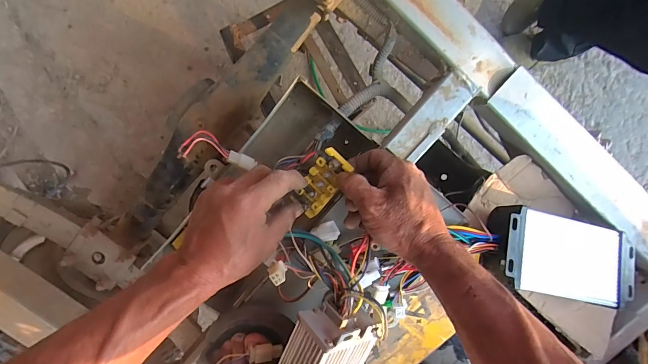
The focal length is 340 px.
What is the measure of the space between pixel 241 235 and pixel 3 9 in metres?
1.115

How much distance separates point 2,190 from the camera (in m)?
0.539

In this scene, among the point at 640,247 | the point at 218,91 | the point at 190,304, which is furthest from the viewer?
the point at 218,91

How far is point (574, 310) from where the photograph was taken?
434 mm

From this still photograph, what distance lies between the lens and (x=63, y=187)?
888 millimetres

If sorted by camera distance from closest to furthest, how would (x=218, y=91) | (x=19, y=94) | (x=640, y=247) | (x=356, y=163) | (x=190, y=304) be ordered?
(x=190, y=304)
(x=356, y=163)
(x=640, y=247)
(x=218, y=91)
(x=19, y=94)

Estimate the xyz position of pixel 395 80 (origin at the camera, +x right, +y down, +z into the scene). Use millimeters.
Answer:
(215, -304, 1026)

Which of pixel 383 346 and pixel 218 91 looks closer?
pixel 383 346

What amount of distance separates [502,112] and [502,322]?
237mm

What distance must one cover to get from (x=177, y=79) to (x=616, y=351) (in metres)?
1.057

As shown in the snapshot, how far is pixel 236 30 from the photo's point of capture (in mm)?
676

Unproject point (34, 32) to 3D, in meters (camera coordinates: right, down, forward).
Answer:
(-0.778, -0.401, 0.916)

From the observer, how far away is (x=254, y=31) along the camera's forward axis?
0.687 meters

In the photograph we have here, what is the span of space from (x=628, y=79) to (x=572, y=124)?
42.82 inches

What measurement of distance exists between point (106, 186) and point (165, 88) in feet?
1.003

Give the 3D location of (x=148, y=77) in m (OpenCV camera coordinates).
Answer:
(-0.477, -0.284, 0.928)

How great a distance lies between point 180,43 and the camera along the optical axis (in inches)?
37.18

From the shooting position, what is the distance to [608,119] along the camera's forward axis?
1.115 meters

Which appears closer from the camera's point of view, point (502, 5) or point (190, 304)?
point (190, 304)

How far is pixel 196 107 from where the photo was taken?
557 mm

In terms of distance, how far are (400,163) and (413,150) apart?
0.228ft

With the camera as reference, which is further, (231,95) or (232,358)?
(231,95)

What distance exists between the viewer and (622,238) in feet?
1.353
